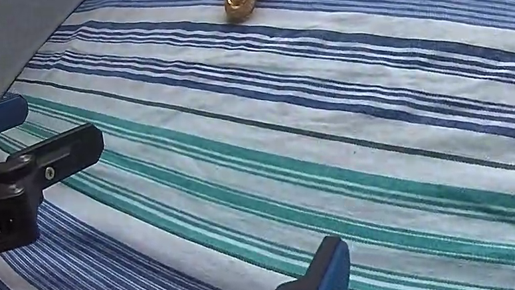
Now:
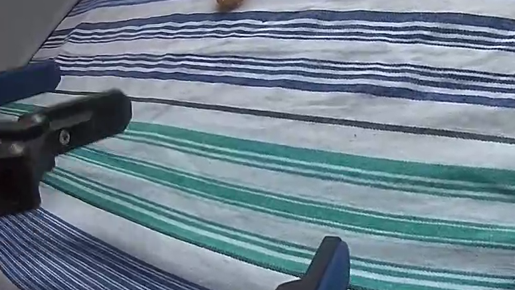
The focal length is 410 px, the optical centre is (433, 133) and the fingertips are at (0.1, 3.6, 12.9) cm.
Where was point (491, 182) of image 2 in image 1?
[476, 202]
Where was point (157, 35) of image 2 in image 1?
[167, 41]
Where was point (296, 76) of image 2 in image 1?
[300, 92]
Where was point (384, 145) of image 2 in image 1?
[381, 163]
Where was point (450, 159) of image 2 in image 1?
[440, 179]
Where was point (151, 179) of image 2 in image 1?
[159, 180]
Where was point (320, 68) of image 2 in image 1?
[323, 87]
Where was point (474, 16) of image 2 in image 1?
[468, 46]
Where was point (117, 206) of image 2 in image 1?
[125, 204]
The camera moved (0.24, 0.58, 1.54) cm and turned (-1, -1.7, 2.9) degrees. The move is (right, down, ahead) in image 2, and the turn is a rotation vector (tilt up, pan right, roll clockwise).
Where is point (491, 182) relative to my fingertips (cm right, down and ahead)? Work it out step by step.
Match in image 1: (476, 202)
Lens distortion: small
With the camera's turn undone = (476, 202) rotated by (1, 1.7, -2.9) degrees = (491, 192)
Disparity in y = 192 - 182 = 10 px
Pixels from centre = 192 - 133 = 59 px
Depth = (focal length · move down - pixels from centre · move ahead) / disparity = (410 · 0.58 - 59 · 1.54) / 10 = (237.8 - 90.86) / 10 = 146.94 / 10 = 14.7 cm
Right of the camera = (x - centre x) · depth / focal length = (491 - 433) · 14.7 / 410 = 2.1 cm
Down from the camera = (y - centre y) · depth / focal length = (182 - 133) · 14.7 / 410 = 1.8 cm
From the fingertips = (right, down, depth) - fingertips = (2.1, 1.8, 14.7) - (0.1, 3.6, 12.9) = (2.0, -1.8, 1.8) cm
Between the fingers? no
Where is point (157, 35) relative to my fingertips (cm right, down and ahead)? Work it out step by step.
Match in image 1: (167, 41)
Lens distortion: too large to triangulate
Depth ≈ 19.3 cm
Right of the camera ≈ -16.0 cm
Down from the camera ≈ -5.7 cm
From the fingertips = (right, down, depth) - fingertips = (-16.0, -5.7, 19.3) - (0.1, 3.6, 12.9) = (-16.1, -9.3, 6.4) cm
Between the fingers? no
